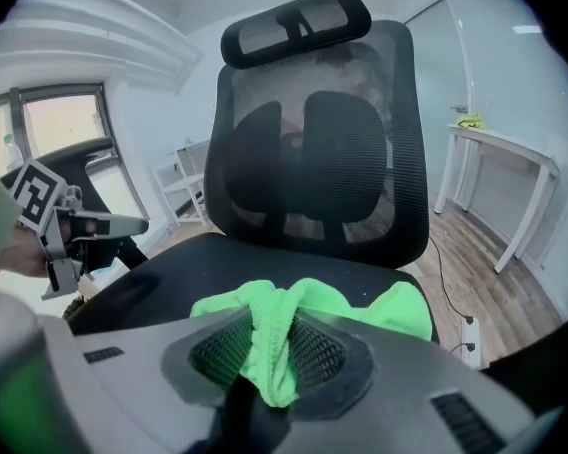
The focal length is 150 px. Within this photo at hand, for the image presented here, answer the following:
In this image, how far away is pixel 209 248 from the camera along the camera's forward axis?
11.94 inches

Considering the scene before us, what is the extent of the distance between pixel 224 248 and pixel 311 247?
186 mm

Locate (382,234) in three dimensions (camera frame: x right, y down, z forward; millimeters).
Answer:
(164, 11, 228)

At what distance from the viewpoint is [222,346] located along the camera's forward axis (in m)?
0.064

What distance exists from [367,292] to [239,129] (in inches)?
15.38

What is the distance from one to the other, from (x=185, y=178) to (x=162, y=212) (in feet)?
1.425

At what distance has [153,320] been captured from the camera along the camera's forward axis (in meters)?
0.145

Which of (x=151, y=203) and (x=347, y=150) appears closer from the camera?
(x=347, y=150)

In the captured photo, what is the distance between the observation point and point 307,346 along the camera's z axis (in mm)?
77

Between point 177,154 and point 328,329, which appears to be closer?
point 328,329

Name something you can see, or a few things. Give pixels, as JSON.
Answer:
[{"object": "mesh backrest", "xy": [309, 151]}]

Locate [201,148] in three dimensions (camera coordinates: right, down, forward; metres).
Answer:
(-0.936, -0.924, 1.483)

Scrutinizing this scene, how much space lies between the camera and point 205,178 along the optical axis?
13.09 inches

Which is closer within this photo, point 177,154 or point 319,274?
point 319,274

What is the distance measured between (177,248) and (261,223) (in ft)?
0.663

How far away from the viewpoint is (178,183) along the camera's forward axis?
1228 mm

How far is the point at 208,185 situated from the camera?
0.337 meters

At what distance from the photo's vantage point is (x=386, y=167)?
195 mm
